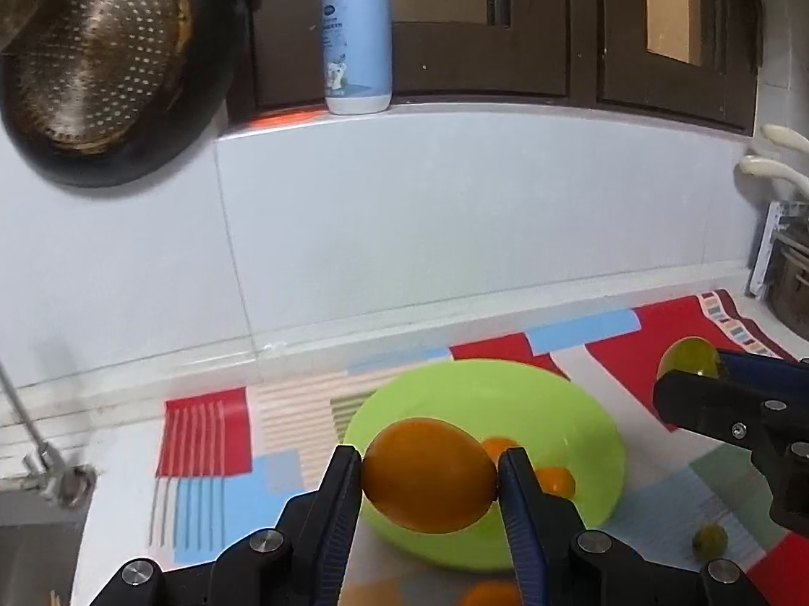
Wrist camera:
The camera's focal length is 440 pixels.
Pushing it away from the image centre, which direction does the green plate at 528,404 go: left or right? -> right
If the green plate at 528,404 were pushed directly toward the centre of the photo, which way would it move in the image, left or right? -> left
